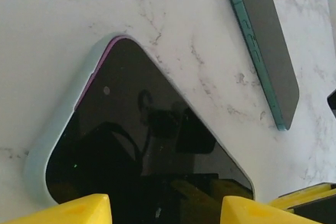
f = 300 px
From where the picture was taken, the phone at pixel x=142, y=142 is about 5.0 inches away.
The remaining forward travel before the fingers are even with the pale case at pixel x=36, y=165 is 0.3 inches.
Relative to the gripper, the pale case at pixel x=36, y=165 is on the left.
The side of the gripper that the phone at pixel x=142, y=142 is on is the left.
